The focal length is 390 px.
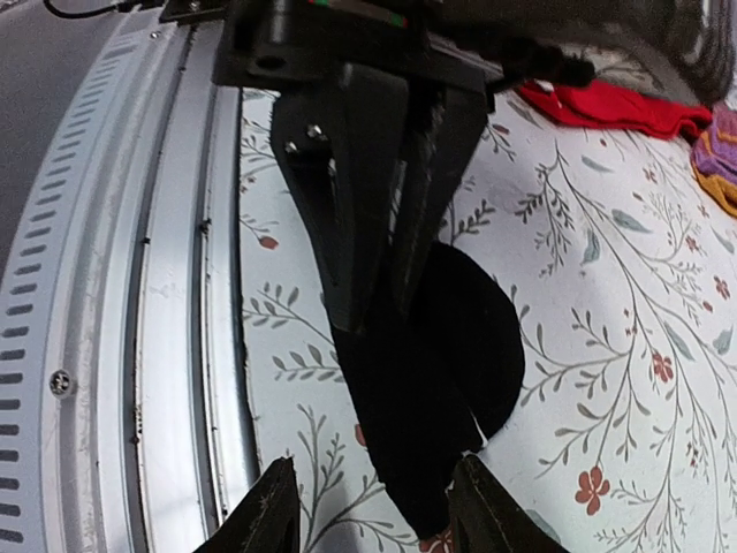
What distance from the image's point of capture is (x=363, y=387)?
12.1 cm

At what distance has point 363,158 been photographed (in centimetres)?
9.8

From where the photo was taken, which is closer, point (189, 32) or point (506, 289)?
point (506, 289)

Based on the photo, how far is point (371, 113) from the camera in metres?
0.094

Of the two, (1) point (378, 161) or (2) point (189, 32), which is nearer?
(1) point (378, 161)

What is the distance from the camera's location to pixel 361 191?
10.2cm

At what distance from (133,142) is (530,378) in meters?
0.234

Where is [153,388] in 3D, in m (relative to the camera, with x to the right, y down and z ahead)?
(-0.081, 0.043, 0.127)

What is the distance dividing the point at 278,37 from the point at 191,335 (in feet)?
0.361

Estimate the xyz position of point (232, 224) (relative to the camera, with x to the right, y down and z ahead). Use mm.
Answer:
(-62, -22, 167)

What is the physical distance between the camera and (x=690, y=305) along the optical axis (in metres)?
0.171

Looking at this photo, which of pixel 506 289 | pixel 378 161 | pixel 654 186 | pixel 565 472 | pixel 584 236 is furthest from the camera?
pixel 654 186

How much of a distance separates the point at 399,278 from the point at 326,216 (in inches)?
1.31

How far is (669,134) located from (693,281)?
15.3 centimetres

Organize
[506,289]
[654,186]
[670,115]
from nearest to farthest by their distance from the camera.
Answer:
[506,289] → [654,186] → [670,115]

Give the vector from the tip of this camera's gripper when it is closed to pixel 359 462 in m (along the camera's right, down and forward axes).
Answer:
(-0.005, 0.012, 0.030)

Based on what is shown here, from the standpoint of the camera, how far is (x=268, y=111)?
0.681 ft

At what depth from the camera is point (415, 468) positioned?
0.370 feet

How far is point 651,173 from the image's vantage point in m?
0.225

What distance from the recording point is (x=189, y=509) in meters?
0.107

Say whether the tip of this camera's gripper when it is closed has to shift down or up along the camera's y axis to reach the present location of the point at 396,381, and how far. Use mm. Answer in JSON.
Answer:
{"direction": "up", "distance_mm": 19}

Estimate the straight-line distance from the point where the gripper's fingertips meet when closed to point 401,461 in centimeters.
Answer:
2.3

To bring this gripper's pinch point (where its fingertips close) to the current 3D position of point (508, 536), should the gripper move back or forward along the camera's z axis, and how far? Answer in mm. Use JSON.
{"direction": "back", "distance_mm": 37}

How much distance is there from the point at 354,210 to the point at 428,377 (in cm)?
5.8

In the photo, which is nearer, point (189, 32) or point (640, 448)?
point (640, 448)

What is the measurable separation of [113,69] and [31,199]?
13.0 centimetres

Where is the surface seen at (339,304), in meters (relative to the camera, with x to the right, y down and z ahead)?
(-0.010, 0.010, 0.124)
